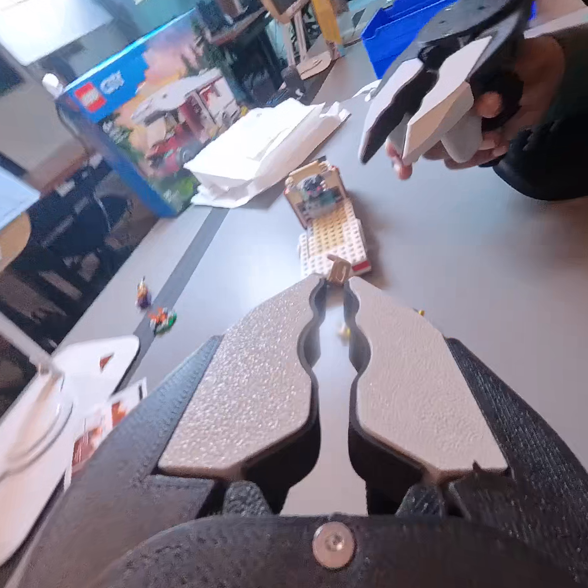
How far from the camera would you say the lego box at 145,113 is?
Approx. 60cm
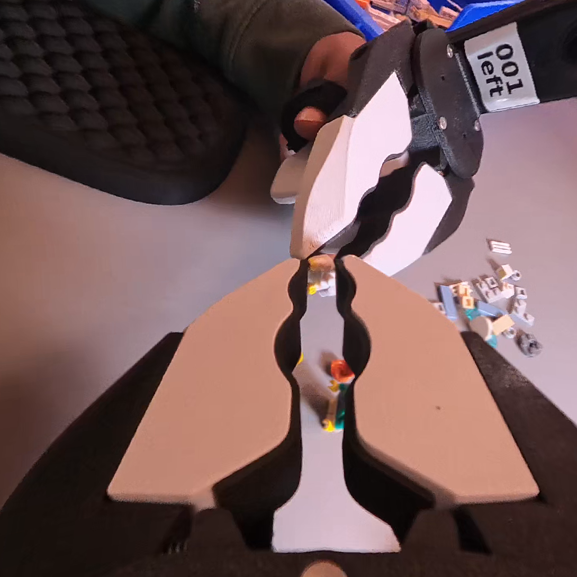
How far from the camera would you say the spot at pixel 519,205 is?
Approx. 35cm
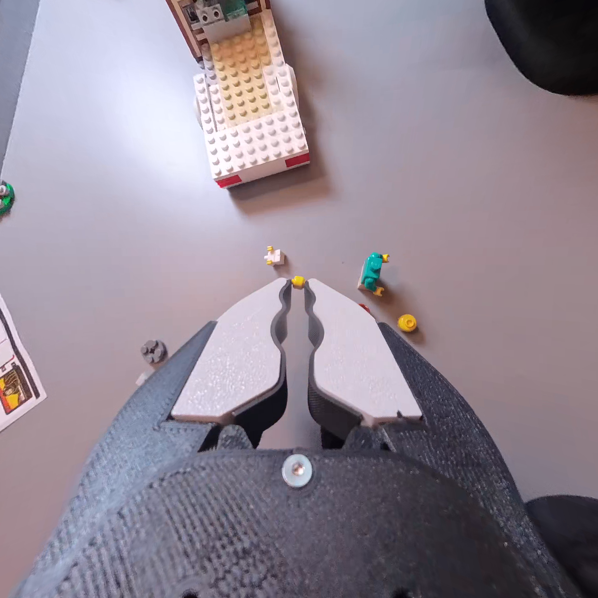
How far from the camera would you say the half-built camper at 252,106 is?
Approx. 17cm
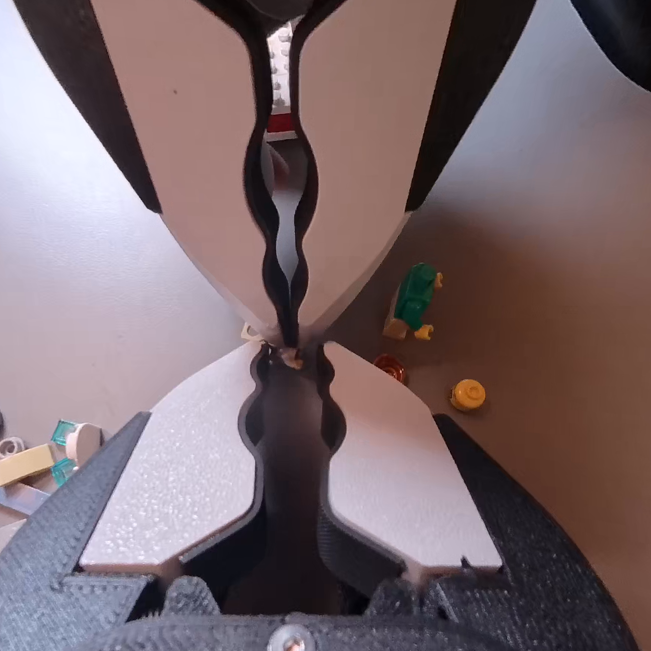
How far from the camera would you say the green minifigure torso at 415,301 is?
Approx. 13cm
